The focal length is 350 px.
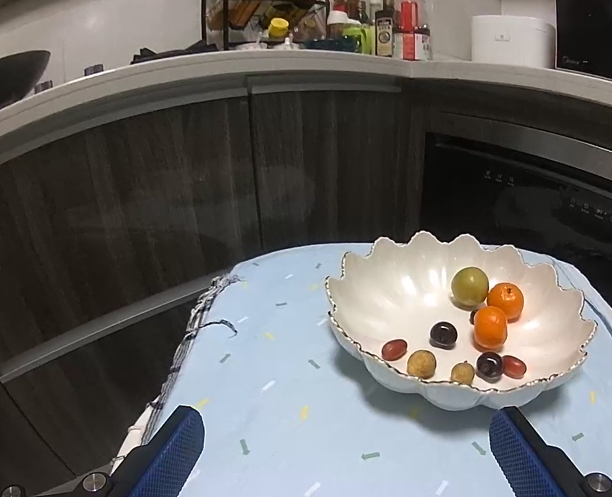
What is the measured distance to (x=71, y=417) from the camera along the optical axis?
1.681 ft

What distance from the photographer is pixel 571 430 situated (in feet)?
0.694

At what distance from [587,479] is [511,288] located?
1.163 feet

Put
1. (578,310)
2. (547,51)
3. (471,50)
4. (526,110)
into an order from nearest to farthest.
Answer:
(578,310) → (526,110) → (547,51) → (471,50)

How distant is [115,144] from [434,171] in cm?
65.1

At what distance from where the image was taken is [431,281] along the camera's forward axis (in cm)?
43.3

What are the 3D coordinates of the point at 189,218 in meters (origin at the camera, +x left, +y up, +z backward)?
(0.200, 0.056, -0.574)

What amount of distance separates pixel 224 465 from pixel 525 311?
374 millimetres

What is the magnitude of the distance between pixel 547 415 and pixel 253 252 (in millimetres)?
558

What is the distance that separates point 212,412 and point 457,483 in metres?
0.220

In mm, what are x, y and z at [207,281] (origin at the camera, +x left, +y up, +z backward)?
(181, -56, -622)

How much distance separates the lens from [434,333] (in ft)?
1.092

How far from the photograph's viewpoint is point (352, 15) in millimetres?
893

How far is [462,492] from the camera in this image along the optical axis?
188mm

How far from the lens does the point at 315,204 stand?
708mm

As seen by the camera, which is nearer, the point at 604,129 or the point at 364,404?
the point at 364,404

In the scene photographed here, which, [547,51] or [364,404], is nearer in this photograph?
[364,404]

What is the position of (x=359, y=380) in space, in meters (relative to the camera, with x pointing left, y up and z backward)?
(-0.051, -0.126, -0.313)

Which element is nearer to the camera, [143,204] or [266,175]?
[143,204]

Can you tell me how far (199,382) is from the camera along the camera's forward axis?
0.316 meters

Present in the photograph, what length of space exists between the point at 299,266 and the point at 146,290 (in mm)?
276

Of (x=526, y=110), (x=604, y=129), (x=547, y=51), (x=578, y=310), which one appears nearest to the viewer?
(x=578, y=310)

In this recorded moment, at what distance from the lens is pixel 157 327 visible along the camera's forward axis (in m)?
0.589
